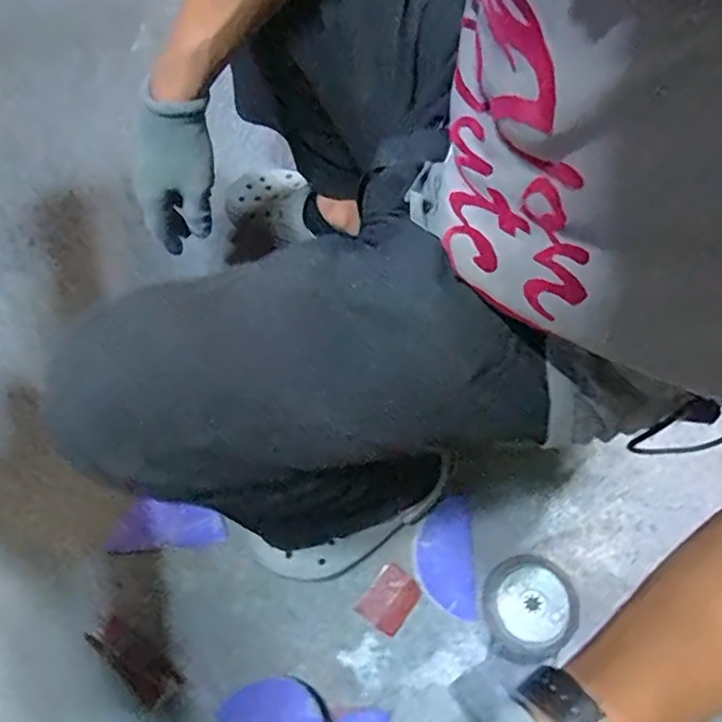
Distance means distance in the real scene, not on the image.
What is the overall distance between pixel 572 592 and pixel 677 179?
0.595 metres

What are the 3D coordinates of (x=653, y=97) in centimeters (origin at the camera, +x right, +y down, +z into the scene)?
(11.1, -10.0, 21.8)

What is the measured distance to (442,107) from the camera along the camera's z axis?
0.458 metres

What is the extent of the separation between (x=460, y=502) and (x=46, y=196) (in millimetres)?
758

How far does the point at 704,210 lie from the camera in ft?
0.719

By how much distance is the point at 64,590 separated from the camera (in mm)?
716

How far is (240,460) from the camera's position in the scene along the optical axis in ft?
1.202

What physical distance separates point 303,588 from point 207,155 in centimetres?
50.9

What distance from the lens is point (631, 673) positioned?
286 mm

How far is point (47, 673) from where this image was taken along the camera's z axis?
677 mm

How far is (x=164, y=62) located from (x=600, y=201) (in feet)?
1.268

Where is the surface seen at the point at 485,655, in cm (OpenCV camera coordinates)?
(14.8, 34.8, 67.9)

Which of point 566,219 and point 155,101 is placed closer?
point 566,219

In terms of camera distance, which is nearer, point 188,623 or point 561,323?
point 561,323

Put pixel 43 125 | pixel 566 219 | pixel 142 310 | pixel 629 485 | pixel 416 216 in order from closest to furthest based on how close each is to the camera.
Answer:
pixel 566 219 → pixel 142 310 → pixel 416 216 → pixel 629 485 → pixel 43 125

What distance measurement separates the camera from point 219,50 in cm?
47.3

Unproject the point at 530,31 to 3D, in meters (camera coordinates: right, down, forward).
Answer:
(0.086, -0.167, 0.291)

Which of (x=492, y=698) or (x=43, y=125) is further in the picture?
(x=43, y=125)

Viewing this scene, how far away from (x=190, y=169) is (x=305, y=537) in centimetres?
41.5

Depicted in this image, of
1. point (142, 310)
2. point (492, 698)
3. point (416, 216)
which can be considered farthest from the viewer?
point (492, 698)

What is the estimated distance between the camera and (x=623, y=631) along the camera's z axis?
0.311 meters

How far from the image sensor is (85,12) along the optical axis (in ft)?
3.232

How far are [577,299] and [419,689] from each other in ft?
1.840
